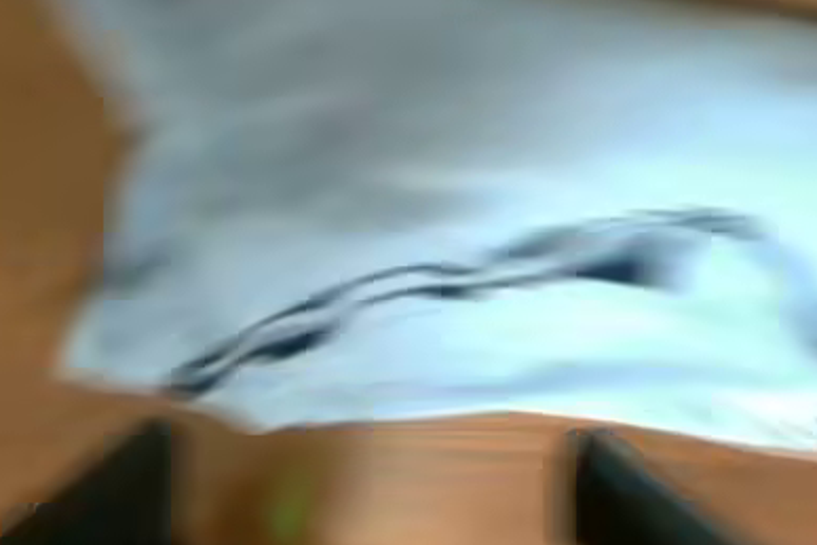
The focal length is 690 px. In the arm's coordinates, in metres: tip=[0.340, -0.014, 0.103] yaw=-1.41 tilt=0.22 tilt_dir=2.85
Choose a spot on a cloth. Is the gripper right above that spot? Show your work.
Cloth: pixel (408, 104)
Going straight down, the gripper lands at: (415, 92)
Offset right in the image ≈ -0.002 m
Offset up in the image ≈ -0.004 m
Image right, in the arm's axes = (cos(yaw), sin(yaw)) = (cos(-1.41), sin(-1.41)) = (0.160, -0.987)
Image up, in the arm's axes = (-sin(yaw), cos(yaw)) = (0.987, 0.160)
Move = offset right × image right + offset up × image up = -0.002 × (0.160, -0.987) + (-0.004) × (0.987, 0.160) = (-0.004, 0.001) m
Goal = tip + move = (0.340, -0.014) + (-0.004, 0.001) = (0.336, -0.013) m
Length of the move = √((-0.004)² + 0.001²) = 0.004 m
Lined up (within 0.02 m)? 0.004 < 0.02, so yes
